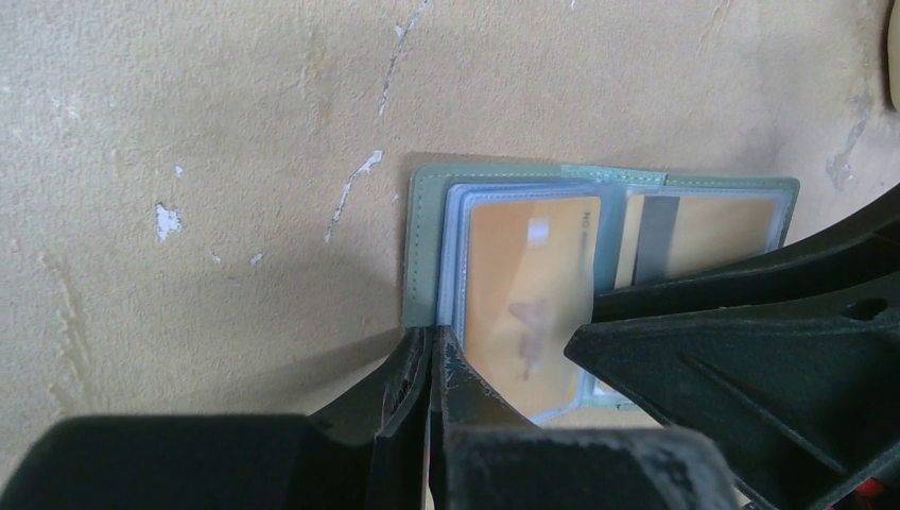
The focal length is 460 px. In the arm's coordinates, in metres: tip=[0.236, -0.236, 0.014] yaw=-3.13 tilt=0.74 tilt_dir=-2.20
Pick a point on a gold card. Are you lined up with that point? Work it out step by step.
Gold card: pixel (533, 238)
Spot straight below the gripper: (423, 328)
Offset right in the image ≈ 0.038 m
Offset up in the image ≈ 0.029 m
Image right, in the arm's axes = (cos(yaw), sin(yaw)) = (cos(-3.13), sin(-3.13)) = (-1.000, -0.012)
Image up, in the arm's axes = (-sin(yaw), cos(yaw)) = (0.012, -1.000)
Move = offset right × image right + offset up × image up = 0.038 × (-1.000, -0.012) + 0.029 × (0.012, -1.000) = (-0.038, -0.029) m
Goal = tip + move = (0.236, -0.236) + (-0.038, -0.029) = (0.198, -0.265) m
Distance to move = √((-0.038)² + (-0.029)²) = 0.048 m
Lined up (within 0.02 m)? 0.048 ≥ 0.02, so no
